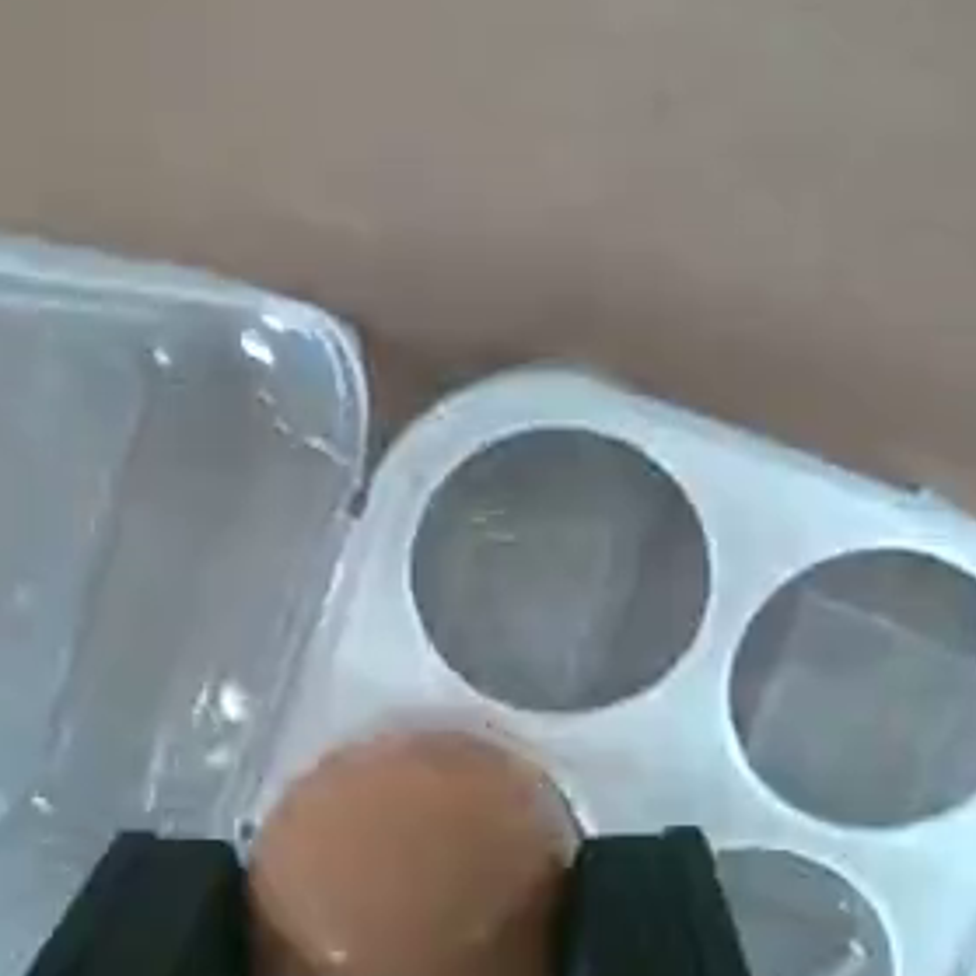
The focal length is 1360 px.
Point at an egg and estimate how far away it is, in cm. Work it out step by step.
Pixel: (404, 869)
Endpoints: (251, 895), (553, 937)
Span in the image = √((553 - 251)² + (937 - 895)²) = 305 px
True span ≈ 2.9 cm
Distance = focal length · true span / span in the image = 1360 · 2.9 / 305 = 12.9 cm
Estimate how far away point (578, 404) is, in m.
0.177
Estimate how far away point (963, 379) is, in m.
0.207
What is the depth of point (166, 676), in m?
0.187
